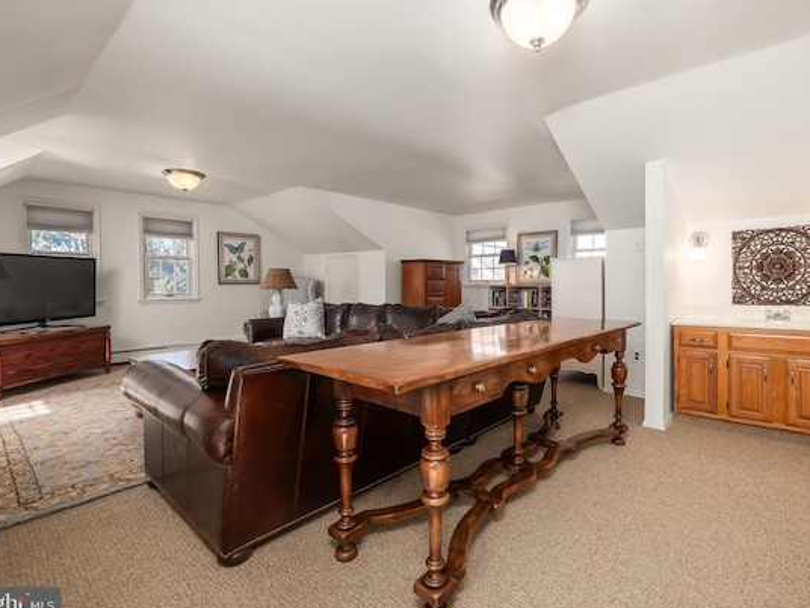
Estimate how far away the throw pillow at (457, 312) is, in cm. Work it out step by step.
Edge pixels: (436, 322), (475, 315)
Real span ≈ 34.3 cm
Span in the image = √((475 - 436)² + (322 - 315)²) = 40 px
Focal length ≈ 410 px
Depth = focal length × real span / span in the image = 410 × 34.3 / 40 = 351.6 cm
